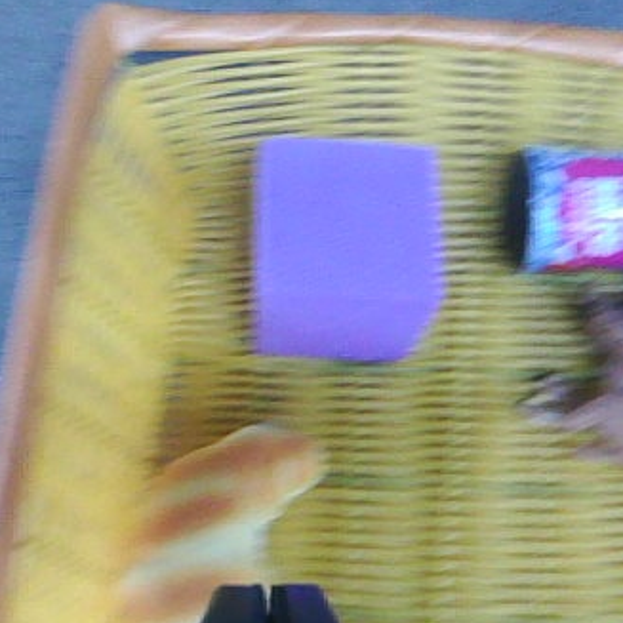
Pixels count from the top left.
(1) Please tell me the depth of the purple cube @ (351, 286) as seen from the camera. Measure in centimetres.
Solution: About 31 centimetres.
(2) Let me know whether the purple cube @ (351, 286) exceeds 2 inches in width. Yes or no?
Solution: Yes.
